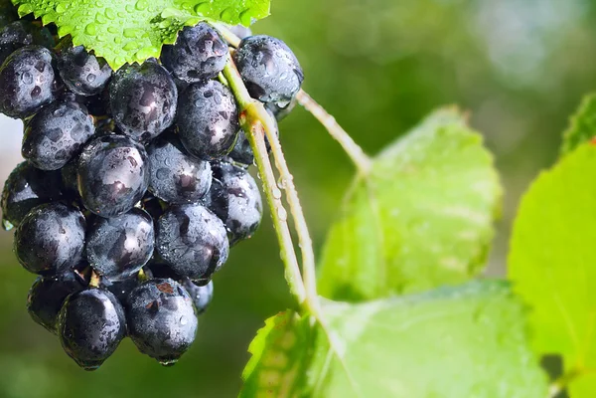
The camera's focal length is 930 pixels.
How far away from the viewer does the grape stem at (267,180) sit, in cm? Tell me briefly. Roughly 20.1 cm.
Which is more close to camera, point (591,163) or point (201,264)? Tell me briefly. Looks like point (201,264).
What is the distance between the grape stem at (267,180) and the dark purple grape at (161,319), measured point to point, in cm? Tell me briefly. approx 4.3 cm
